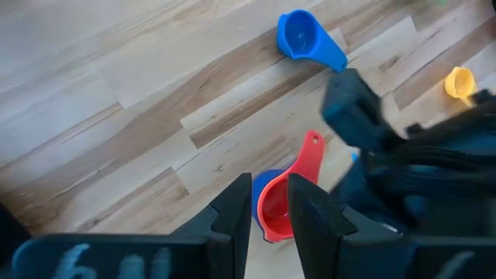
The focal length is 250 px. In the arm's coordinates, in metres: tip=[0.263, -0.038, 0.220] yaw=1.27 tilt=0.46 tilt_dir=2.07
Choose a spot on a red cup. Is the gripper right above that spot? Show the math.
Red cup: pixel (273, 212)
Where the gripper would land: (200, 152)
Offset right in the image ≈ 0.087 m
Offset up in the image ≈ -0.077 m
Image right, in the arm's axes = (cos(yaw), sin(yaw)) = (cos(1.27), sin(1.27)) = (0.296, 0.955)
Image up, in the arm's axes = (-sin(yaw), cos(yaw)) = (-0.955, 0.296)
Move = offset right × image right + offset up × image up = 0.087 × (0.296, 0.955) + (-0.077) × (-0.955, 0.296) = (0.099, 0.060) m
Goal = tip + move = (0.263, -0.038) + (0.099, 0.060) = (0.362, 0.022) m
Length of the move = √(0.099² + 0.060²) = 0.116 m
Lined up (within 0.02 m)? 0.116 ≥ 0.02, so no
